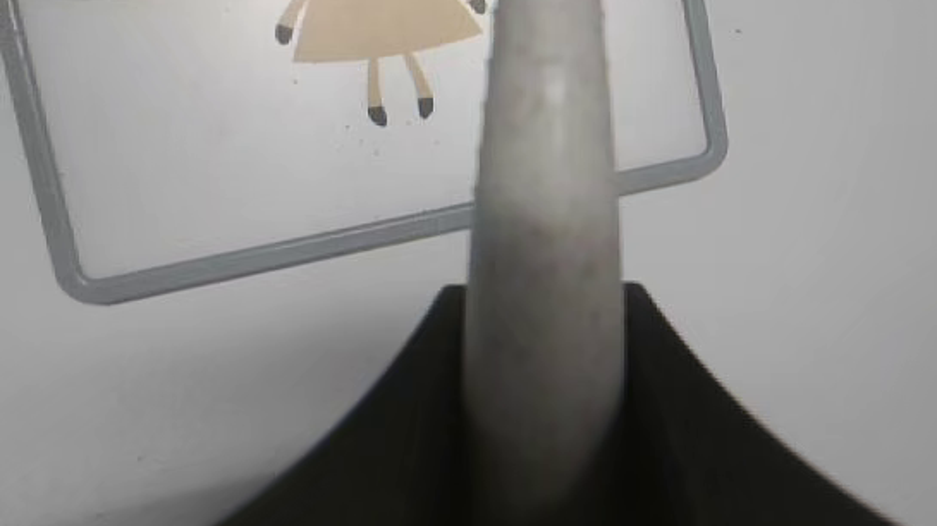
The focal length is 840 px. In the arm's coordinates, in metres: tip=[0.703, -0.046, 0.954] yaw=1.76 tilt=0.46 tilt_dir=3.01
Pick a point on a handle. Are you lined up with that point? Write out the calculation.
Handle: pixel (542, 191)
Where the gripper would land: (545, 353)
Error right in the image ~ -0.006 m
Error up in the image ~ 0.023 m
Image right, in the arm's axes = (cos(yaw), sin(yaw)) = (cos(1.76), sin(1.76)) = (-0.188, 0.982)
Image up, in the arm's axes = (-sin(yaw), cos(yaw)) = (-0.982, -0.188)
Move = error right * image right + error up * image up = -0.006 * (-0.188, 0.982) + 0.023 * (-0.982, -0.188) = (-0.021, -0.010) m
Goal = tip + move = (0.703, -0.046) + (-0.021, -0.010) = (0.682, -0.056) m
Length of the move = sqrt((-0.021)**2 + (-0.010)**2) = 0.023 m
Lined up (within 0.02 m)? 0.023 >= 0.02, so no
